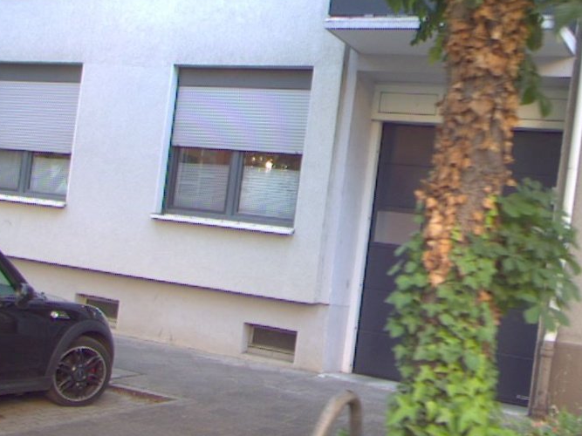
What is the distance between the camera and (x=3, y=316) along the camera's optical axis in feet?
22.7

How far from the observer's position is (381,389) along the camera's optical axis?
9.62m

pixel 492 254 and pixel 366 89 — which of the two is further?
pixel 366 89

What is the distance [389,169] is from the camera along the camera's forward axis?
35.1 ft

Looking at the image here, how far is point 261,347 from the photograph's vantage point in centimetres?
1083

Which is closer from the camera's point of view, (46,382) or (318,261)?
(46,382)

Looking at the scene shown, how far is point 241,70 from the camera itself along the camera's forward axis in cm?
1120

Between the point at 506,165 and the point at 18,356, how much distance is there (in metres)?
5.08

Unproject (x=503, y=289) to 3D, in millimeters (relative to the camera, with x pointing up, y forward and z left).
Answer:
(-265, 3285, -835)

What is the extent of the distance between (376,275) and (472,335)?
7.40 meters

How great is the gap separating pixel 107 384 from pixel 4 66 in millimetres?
7021

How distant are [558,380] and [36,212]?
25.3 feet

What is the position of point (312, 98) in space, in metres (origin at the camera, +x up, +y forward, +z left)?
(1.37, 10.43, -0.29)

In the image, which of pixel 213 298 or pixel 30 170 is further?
pixel 30 170

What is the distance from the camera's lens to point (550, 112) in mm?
3419

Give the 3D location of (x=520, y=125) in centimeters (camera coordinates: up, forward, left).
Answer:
(34, 324, -88)

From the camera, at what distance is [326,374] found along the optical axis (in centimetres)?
1023

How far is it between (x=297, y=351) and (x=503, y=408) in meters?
7.24

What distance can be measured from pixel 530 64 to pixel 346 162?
7.00 metres

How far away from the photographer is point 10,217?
12939 mm

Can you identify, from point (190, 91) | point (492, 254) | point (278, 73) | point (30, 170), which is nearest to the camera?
point (492, 254)

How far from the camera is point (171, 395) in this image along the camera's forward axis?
8.37m

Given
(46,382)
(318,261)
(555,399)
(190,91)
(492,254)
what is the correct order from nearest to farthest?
(492,254) → (46,382) → (555,399) → (318,261) → (190,91)
